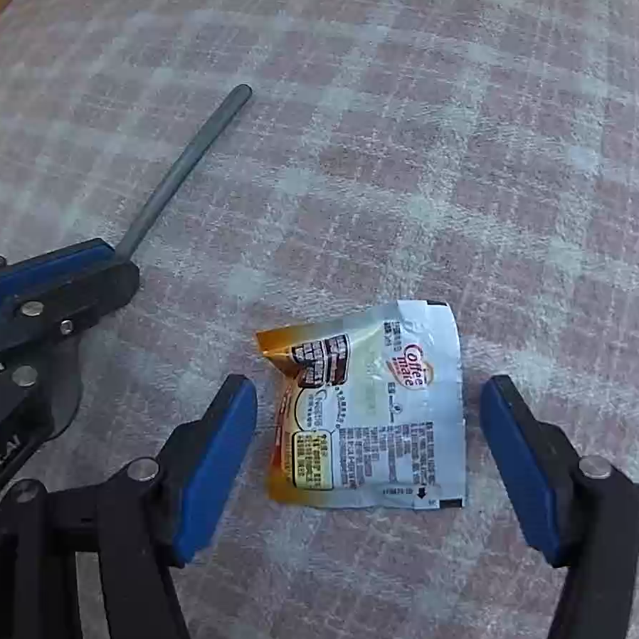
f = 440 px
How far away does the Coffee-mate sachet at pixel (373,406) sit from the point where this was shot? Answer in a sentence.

The camera is separated from the Coffee-mate sachet at pixel (373,406) by 11.9cm.

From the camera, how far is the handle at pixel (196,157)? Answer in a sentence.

The distance from the camera to the handle at pixel (196,157) is 15.7cm.

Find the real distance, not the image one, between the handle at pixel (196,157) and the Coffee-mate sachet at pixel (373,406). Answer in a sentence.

The straight-line distance between the handle at pixel (196,157) and the Coffee-mate sachet at pixel (373,406) is 11.3cm.

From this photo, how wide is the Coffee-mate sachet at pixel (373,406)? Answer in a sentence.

The real-world width of the Coffee-mate sachet at pixel (373,406) is close to 5.4cm.

